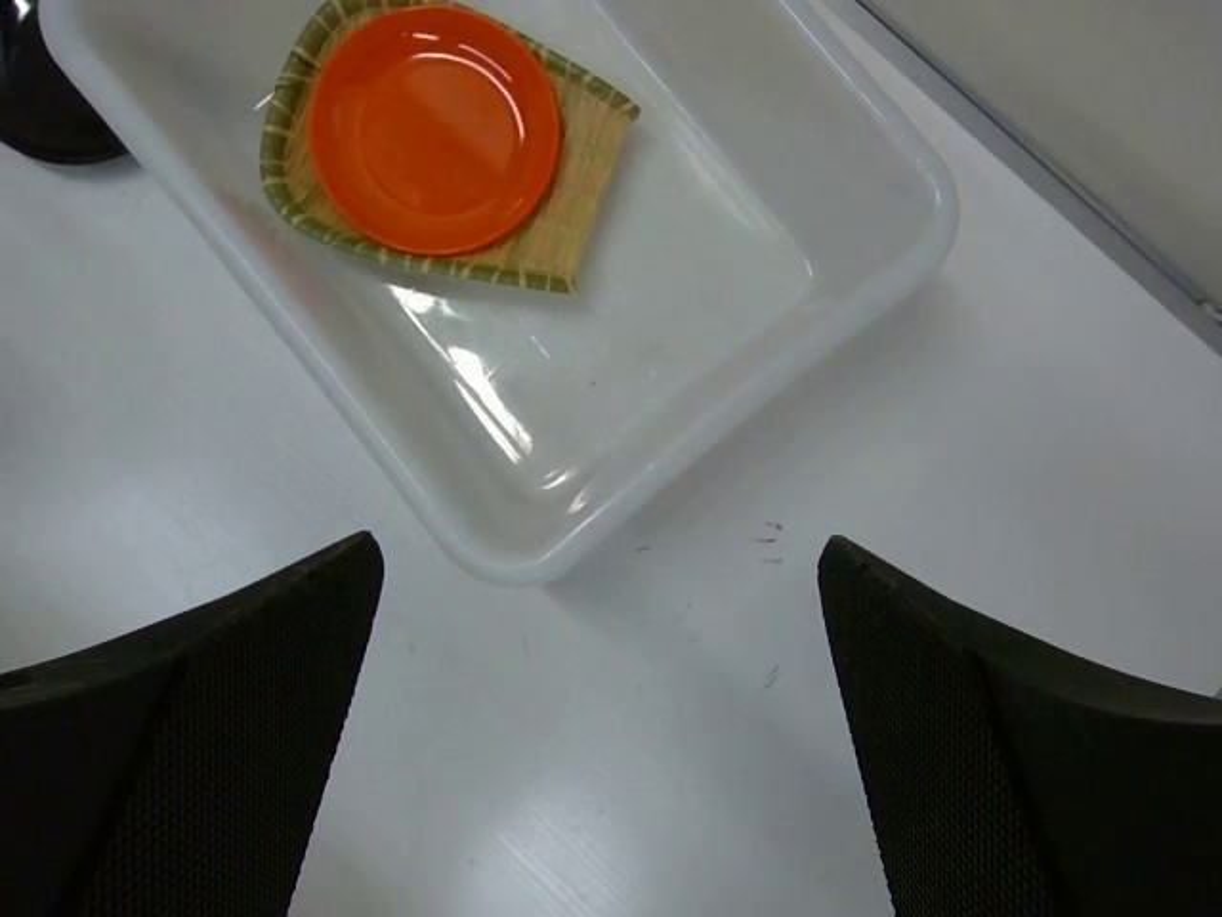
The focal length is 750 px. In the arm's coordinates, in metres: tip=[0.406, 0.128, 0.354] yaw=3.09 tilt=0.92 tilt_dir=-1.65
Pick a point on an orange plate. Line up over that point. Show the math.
Orange plate: at (434, 130)
Where the gripper would land: (599, 516)
Offset right in the image ≈ -0.103 m
Offset up in the image ≈ 0.233 m
Image right, in the arm's axes = (cos(yaw), sin(yaw)) = (cos(3.09), sin(3.09)) = (-0.999, 0.052)
Image up, in the arm's axes = (-sin(yaw), cos(yaw)) = (-0.052, -0.999)
Move = offset right × image right + offset up × image up = -0.103 × (-0.999, 0.052) + 0.233 × (-0.052, -0.999) = (0.091, -0.238) m
Goal = tip + move = (0.406, 0.128) + (0.091, -0.238) = (0.497, -0.110) m
Distance to move = √(0.091² + (-0.238)²) = 0.255 m
Lined up already (within 0.02 m)? 0.255 ≥ 0.02, so no
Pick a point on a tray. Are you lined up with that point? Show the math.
Tray: at (673, 272)
Where the gripper would land: (599, 516)
Offset right in the image ≈ 0.047 m
Offset up in the image ≈ 0.156 m
Image right, in the arm's axes = (cos(yaw), sin(yaw)) = (cos(3.09), sin(3.09)) = (-0.999, 0.052)
Image up, in the arm's axes = (-sin(yaw), cos(yaw)) = (-0.052, -0.999)
Move = offset right × image right + offset up × image up = 0.047 × (-0.999, 0.052) + 0.156 × (-0.052, -0.999) = (-0.055, -0.153) m
Goal = tip + move = (0.406, 0.128) + (-0.055, -0.153) = (0.351, -0.025) m
Distance to move = √((-0.055)² + (-0.153)²) = 0.163 m
Lined up (within 0.02 m)? 0.163 ≥ 0.02, so no
